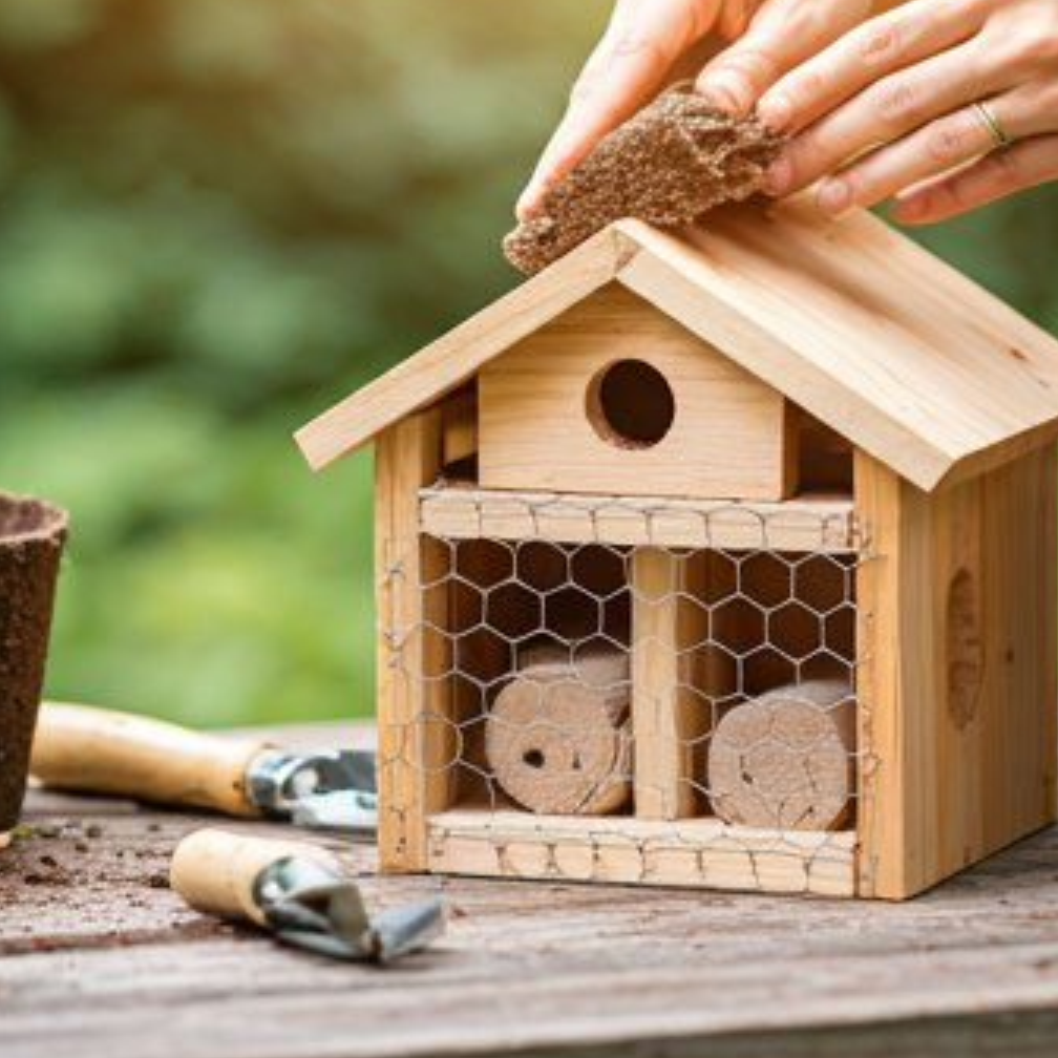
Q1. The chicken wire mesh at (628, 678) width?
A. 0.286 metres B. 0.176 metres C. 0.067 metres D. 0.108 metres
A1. B.

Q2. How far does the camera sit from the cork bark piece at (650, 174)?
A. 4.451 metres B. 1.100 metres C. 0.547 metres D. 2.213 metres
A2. B.

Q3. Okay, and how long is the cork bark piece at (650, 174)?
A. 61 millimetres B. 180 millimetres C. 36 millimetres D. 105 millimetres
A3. D.

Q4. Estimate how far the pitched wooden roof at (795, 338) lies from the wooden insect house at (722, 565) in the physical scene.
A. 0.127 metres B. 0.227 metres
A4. A.

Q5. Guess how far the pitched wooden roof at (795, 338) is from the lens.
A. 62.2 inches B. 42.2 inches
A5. B.

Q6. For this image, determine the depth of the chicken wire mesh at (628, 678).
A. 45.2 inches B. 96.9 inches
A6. A.

